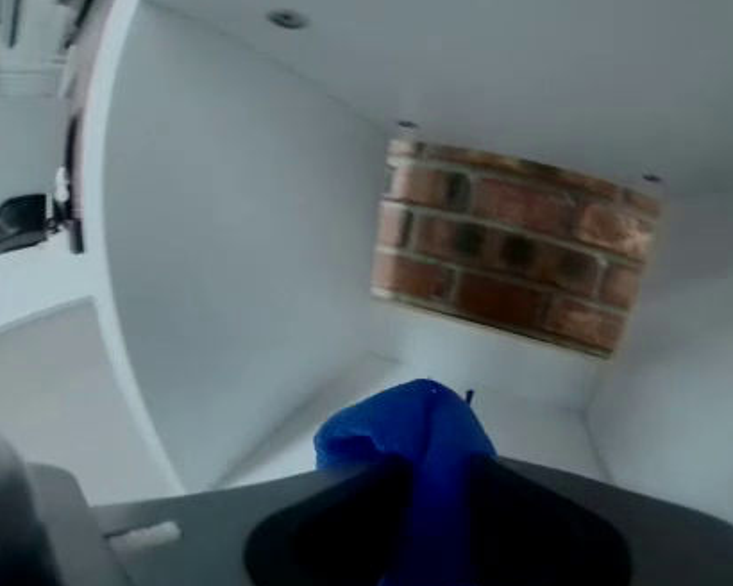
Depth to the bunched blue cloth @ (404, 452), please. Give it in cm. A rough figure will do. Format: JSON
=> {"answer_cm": 9}
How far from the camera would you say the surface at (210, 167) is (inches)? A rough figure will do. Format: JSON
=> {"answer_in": 5}
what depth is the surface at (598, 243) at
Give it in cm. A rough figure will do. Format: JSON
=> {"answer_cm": 24}
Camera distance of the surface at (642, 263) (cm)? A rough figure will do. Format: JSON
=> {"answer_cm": 22}
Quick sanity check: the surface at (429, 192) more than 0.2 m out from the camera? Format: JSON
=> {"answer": true}
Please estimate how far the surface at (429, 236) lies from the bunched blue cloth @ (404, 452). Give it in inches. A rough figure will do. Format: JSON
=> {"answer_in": 12}
